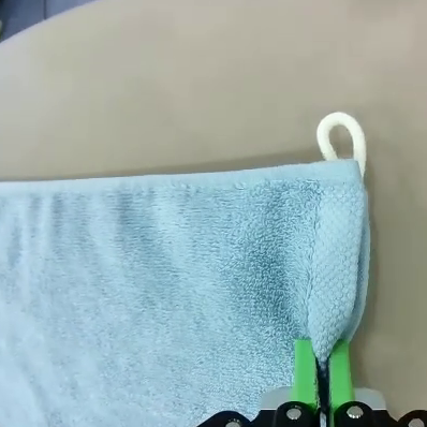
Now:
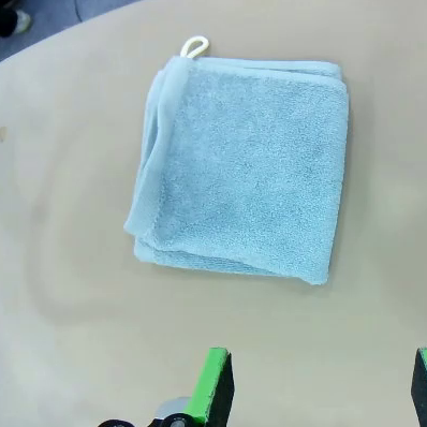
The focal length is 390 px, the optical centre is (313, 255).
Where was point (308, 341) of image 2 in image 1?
out of view
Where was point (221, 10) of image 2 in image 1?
[8, 89]
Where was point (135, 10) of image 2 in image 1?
out of view
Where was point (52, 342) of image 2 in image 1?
out of view
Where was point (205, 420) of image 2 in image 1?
on the gripper
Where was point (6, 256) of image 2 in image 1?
out of view
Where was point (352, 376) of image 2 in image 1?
out of view
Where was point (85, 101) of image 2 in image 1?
out of view
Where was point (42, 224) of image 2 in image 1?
out of view
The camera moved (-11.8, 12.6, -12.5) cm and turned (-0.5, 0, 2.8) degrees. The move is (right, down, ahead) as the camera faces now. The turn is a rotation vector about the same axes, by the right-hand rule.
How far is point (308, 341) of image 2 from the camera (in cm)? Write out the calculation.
Match in image 1: out of view, so can't triangulate
Estimated depth ≈ 34.4 cm
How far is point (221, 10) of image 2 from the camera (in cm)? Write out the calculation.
Match in image 1: (8, 89)
Lens distortion: too large to triangulate
Estimated depth ≈ 30.3 cm
